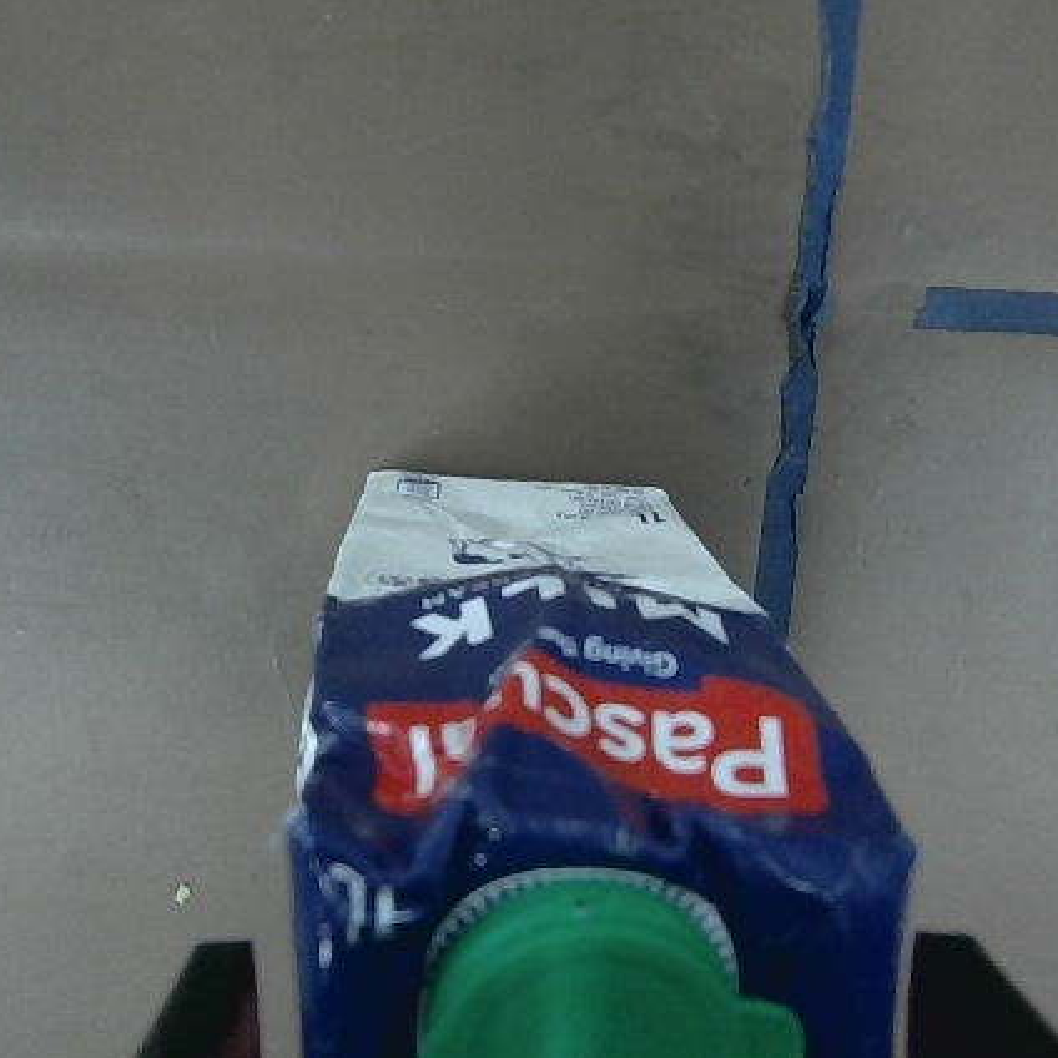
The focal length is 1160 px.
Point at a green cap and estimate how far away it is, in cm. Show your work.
Location: (590, 1021)
Edge pixels: (422, 1011), (789, 1011)
Size in pixels = 789 - 422 = 367 px
Physical size ~ 3.4 cm
Distance from the camera = focal length * physical size / size in pixels = 1160 * 3.4 / 367 = 10.7 cm
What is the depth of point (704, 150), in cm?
26.9
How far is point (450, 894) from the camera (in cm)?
11.2
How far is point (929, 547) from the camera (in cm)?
29.5
